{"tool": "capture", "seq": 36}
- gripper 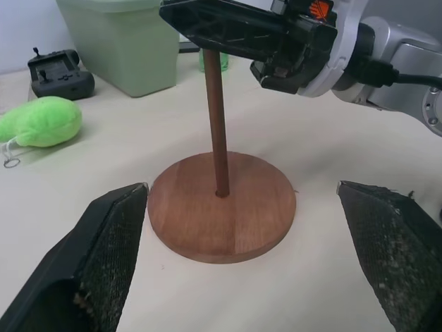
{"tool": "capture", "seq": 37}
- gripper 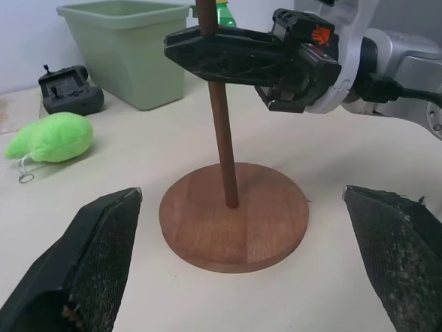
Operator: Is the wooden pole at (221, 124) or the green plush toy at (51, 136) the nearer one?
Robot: wooden pole
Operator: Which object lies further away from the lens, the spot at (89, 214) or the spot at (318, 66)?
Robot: spot at (318, 66)
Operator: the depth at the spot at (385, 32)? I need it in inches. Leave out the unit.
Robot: 8
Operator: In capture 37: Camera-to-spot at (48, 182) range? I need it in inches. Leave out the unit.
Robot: 13
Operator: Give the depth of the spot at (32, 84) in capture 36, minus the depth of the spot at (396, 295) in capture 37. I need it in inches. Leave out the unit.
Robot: 15
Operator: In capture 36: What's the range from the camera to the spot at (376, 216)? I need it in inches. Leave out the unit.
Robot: 3
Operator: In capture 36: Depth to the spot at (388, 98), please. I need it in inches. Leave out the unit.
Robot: 8
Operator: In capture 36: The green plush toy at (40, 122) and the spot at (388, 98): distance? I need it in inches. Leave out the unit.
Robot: 14
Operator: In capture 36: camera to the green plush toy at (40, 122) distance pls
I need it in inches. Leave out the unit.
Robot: 12
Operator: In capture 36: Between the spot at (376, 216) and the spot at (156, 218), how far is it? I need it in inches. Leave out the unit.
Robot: 8
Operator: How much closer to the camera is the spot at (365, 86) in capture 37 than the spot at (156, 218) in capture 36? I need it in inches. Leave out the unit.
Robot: 2
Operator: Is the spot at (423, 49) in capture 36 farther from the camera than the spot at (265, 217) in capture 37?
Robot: no
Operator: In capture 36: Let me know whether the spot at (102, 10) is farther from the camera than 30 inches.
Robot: no
